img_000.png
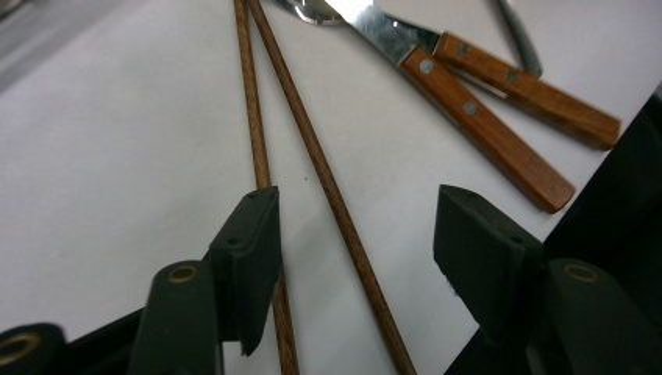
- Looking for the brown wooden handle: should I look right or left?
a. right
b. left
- a.
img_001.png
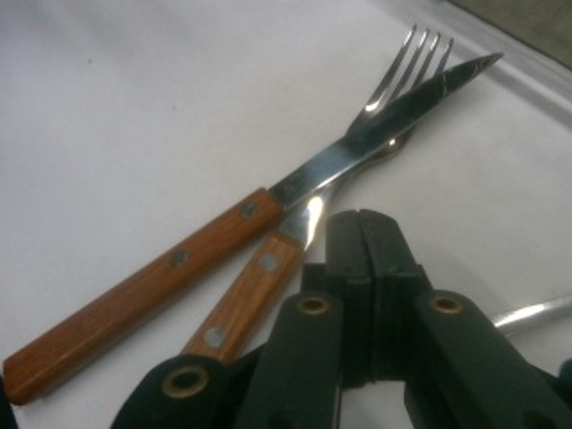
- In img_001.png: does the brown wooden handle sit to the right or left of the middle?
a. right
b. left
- b.
